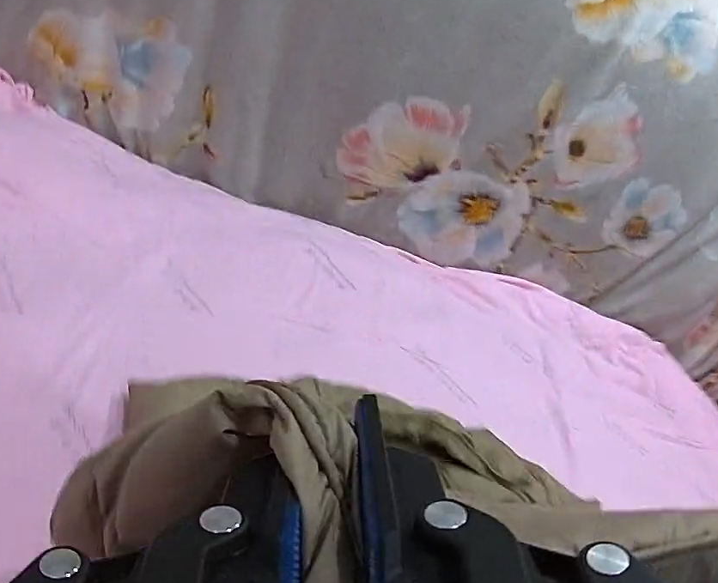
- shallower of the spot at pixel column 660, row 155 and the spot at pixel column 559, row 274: The spot at pixel column 660, row 155.
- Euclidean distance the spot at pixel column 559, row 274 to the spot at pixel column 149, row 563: 981 mm.
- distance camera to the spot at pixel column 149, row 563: 66 mm.
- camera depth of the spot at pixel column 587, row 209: 862 mm.
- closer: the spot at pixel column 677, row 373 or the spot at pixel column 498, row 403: The spot at pixel column 498, row 403.
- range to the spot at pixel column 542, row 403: 732 mm.
